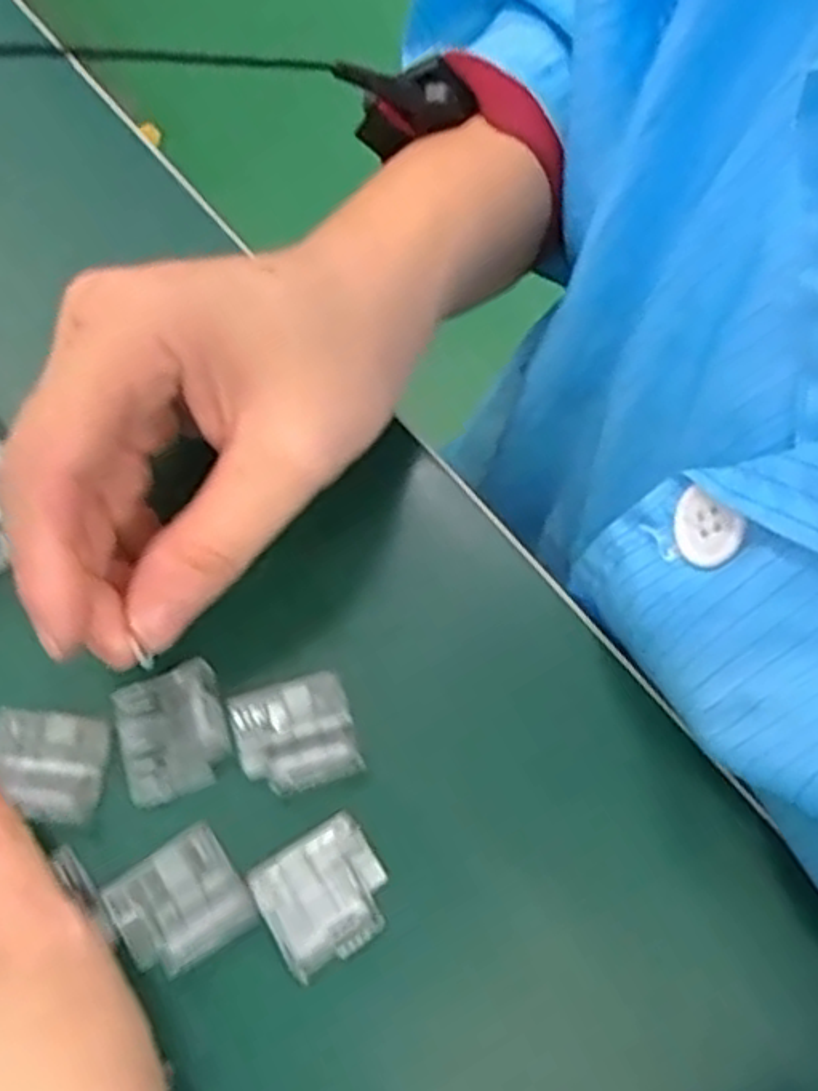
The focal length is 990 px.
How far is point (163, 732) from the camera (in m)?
0.24
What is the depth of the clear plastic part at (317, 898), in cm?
22.7
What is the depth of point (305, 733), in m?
0.24
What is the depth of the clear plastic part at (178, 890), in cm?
22.9
